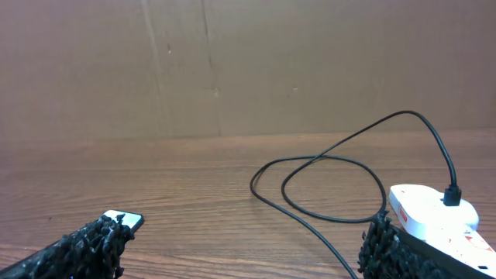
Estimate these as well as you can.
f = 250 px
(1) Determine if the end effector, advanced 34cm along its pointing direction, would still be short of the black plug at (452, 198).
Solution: no
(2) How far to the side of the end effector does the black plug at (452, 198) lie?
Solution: Close to 22.5cm to the right.
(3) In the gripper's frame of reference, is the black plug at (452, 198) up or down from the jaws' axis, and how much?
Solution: You'd move 10.2cm down.
